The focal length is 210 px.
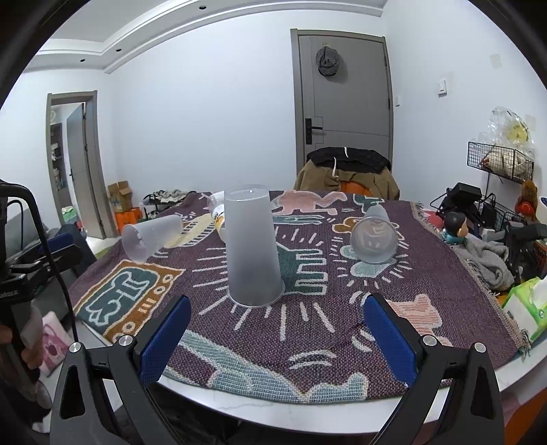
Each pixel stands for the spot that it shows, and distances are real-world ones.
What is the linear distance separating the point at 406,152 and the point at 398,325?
172.9cm

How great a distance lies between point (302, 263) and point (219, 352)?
0.216 m

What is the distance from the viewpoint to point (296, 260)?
38.0 centimetres

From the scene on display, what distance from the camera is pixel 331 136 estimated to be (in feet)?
5.460

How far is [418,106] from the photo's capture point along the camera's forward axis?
989 mm

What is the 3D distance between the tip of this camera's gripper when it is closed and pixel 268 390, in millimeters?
119

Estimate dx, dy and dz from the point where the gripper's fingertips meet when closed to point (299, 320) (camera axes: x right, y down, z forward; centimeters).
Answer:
(2.7, 7.1, 12.2)

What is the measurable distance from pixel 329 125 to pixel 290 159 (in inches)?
18.77

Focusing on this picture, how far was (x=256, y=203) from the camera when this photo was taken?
232 millimetres

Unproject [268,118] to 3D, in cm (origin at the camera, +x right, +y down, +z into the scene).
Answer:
(-7.4, -104.2, 167.2)

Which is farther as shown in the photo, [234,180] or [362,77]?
[234,180]

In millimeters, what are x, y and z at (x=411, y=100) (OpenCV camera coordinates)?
(982, -985, 1071)

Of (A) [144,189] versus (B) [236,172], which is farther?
(A) [144,189]

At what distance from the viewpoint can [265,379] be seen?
0.176 metres

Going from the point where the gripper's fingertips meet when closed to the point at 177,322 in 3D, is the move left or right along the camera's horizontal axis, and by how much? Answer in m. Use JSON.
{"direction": "left", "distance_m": 0.049}

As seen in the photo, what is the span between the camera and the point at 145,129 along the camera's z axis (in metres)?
1.810

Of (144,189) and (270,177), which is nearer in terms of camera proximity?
(270,177)

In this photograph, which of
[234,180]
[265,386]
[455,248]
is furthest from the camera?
[234,180]

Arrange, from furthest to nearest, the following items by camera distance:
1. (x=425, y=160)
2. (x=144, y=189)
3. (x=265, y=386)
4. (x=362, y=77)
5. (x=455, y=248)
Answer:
(x=144, y=189) > (x=362, y=77) > (x=425, y=160) > (x=455, y=248) > (x=265, y=386)

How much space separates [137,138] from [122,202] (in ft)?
2.692

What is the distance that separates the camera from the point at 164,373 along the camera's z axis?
17.2 cm

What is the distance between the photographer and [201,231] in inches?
20.18

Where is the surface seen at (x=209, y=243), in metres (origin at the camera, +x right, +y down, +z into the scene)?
(-0.150, 0.019, 0.452)

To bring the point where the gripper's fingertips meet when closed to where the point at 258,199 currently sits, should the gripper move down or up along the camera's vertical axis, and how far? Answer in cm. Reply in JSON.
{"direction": "up", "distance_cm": 7.7}

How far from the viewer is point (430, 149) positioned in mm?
970

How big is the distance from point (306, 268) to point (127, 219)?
2.734 m

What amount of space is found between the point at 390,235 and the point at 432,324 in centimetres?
16.7
